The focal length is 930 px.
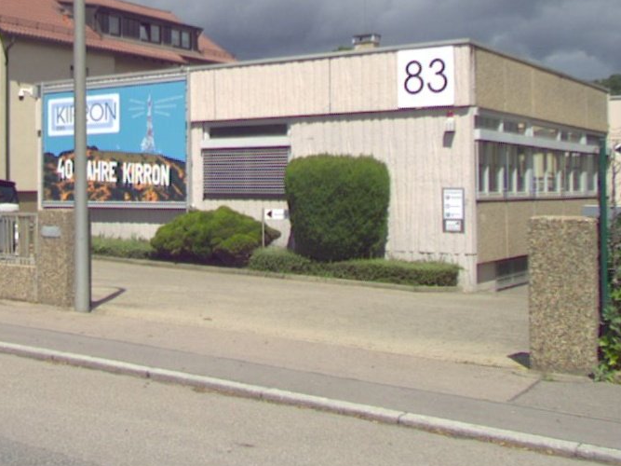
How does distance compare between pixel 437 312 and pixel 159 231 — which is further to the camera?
pixel 159 231

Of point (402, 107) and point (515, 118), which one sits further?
point (515, 118)

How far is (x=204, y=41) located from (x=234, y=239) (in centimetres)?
2673

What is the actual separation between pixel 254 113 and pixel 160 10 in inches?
1051

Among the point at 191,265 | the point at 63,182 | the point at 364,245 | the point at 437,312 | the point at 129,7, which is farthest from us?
the point at 129,7

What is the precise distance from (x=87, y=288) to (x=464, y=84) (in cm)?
1167

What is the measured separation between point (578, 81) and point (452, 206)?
365 inches

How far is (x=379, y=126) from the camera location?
2094cm

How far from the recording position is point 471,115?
2000cm

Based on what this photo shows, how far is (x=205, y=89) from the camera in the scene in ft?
75.0

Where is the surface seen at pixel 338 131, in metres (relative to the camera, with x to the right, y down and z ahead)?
(0.59, -2.21, 21.42)

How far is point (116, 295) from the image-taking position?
1263 centimetres

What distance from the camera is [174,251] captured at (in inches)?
855

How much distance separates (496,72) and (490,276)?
4.33 meters

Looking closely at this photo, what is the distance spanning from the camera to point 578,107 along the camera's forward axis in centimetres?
2758

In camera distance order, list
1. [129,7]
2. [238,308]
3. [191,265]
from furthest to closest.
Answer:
[129,7] > [191,265] > [238,308]

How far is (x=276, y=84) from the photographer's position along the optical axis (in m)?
22.0

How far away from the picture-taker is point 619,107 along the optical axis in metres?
33.3

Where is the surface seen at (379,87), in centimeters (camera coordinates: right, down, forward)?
(145, -310, 2082)

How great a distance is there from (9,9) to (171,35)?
9889 millimetres

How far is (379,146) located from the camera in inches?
826

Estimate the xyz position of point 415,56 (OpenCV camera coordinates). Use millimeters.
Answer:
(2171, -3659, 20371)

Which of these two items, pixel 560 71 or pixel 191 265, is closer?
pixel 191 265
